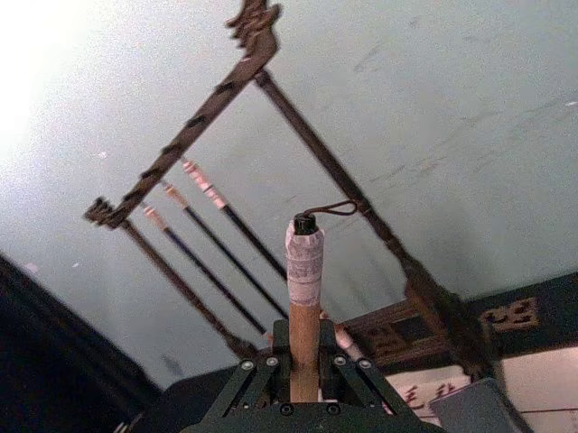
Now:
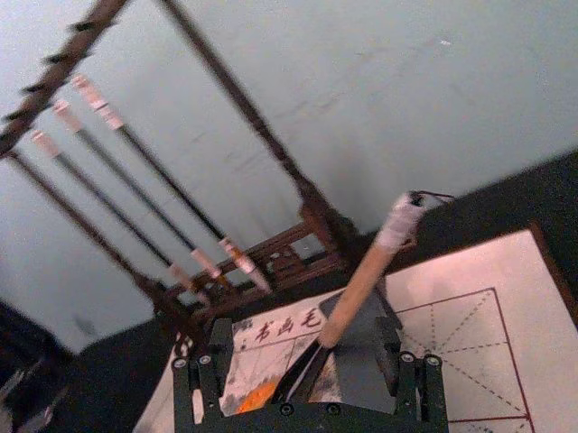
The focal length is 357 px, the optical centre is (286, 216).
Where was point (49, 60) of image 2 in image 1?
[164, 150]
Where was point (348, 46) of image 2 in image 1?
[451, 111]
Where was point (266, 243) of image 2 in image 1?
[365, 317]
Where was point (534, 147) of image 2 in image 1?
out of view
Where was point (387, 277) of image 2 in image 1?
[505, 362]
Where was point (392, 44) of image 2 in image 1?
[503, 107]
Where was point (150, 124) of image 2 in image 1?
[243, 187]
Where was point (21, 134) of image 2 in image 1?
[134, 208]
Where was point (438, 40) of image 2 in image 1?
[563, 101]
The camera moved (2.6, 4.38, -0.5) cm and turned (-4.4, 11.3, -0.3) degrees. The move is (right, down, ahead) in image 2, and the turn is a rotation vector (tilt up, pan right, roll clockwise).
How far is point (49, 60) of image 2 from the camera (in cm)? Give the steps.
Match in image 1: (164, 150)
Lens distortion: small
Without the rotation = (164, 150) rotated by (4.4, -11.3, 0.3) degrees = (76, 112)
Disparity in y = 112 - 60 = 52 px
Pixels from centre = 112 - 216 = -104 px
Depth = (focal length × move down - pixels from centre × move ahead) / disparity = (357 × 4.38 - (-104) × (-0.5)) / 52 = (1563.66 - 52) / 52 = 1511.66 / 52 = 29.1 cm
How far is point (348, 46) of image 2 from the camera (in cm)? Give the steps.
Match in image 1: (451, 111)
Lens distortion: small
Without the rotation = (451, 111) rotated by (4.4, -11.3, 0.3) degrees = (375, 89)
Disparity in y = 89 - 46 = 43 px
Pixels from centre = 89 - 216 = -127 px
Depth = (focal length × move down - pixels from centre × move ahead) / disparity = (357 × 4.38 - (-127) × (-0.5)) / 43 = (1563.66 - 63.5) / 43 = 1500.16 / 43 = 34.9 cm
